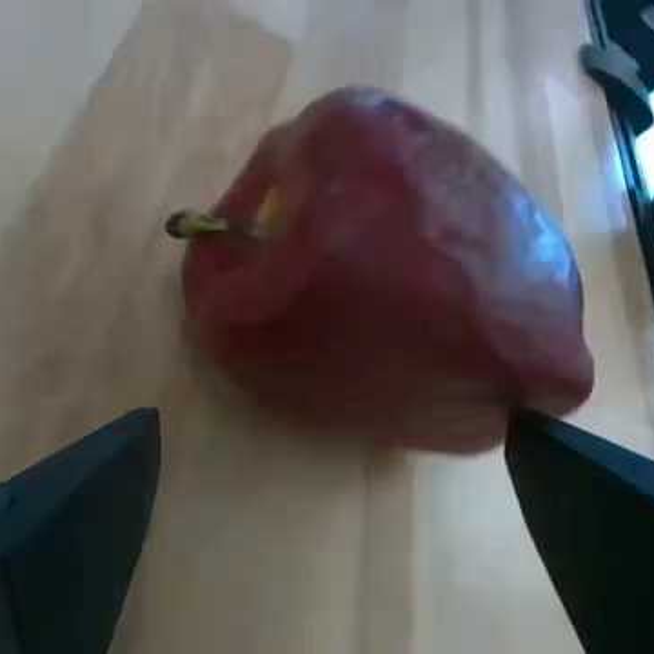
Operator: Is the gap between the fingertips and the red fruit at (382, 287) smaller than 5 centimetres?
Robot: Yes
